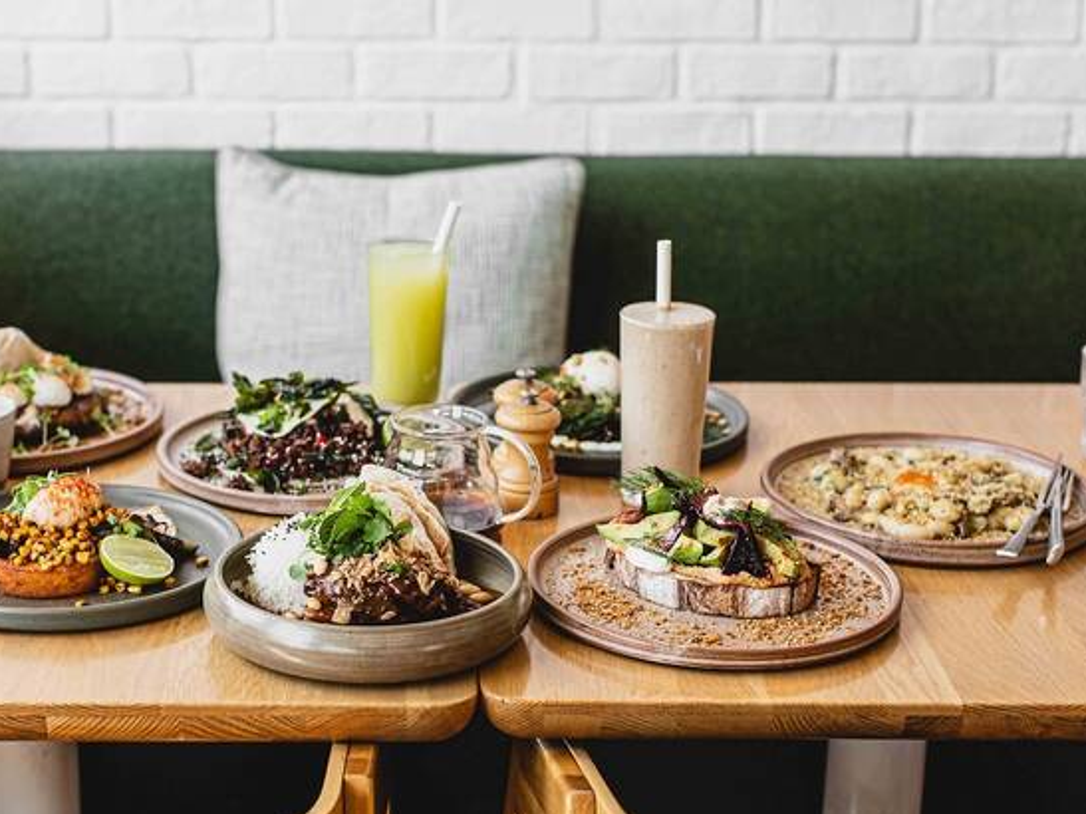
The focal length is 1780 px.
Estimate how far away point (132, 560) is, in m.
1.68
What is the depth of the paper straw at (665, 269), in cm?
187.2
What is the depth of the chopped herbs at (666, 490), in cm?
171.5
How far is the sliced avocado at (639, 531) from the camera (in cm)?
169.6
